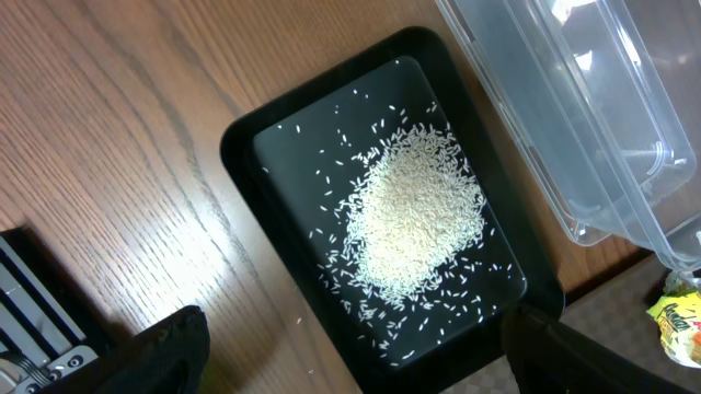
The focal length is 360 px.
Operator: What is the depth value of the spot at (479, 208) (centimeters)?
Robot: 32.0 centimeters, roughly.
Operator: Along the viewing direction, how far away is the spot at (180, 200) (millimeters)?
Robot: Roughly 298 millimeters from the viewpoint.
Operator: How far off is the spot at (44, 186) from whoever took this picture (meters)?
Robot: Approximately 0.287 meters.
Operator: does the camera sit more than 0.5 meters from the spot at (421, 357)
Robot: No.
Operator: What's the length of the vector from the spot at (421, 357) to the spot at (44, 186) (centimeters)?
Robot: Looks like 35.6 centimeters.
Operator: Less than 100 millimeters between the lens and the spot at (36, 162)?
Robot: No.
